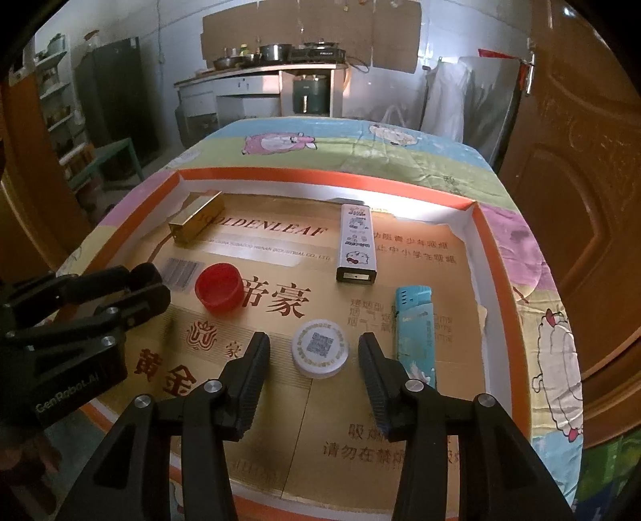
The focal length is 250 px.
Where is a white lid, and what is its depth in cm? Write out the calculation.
Position in the image: (319, 346)
Endpoints: (320, 319), (320, 378)
Apparent span = 378 - 319 = 59 px
Physical span: about 3.0 cm
Depth = focal length * physical span / apparent span = 250 * 3.0 / 59 = 12.7 cm
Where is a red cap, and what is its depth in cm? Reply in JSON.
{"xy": [219, 284], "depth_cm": 14.5}
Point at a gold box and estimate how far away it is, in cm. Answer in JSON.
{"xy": [205, 209], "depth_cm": 19.2}
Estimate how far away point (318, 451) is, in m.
0.096
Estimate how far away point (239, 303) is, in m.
0.147
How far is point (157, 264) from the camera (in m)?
0.168
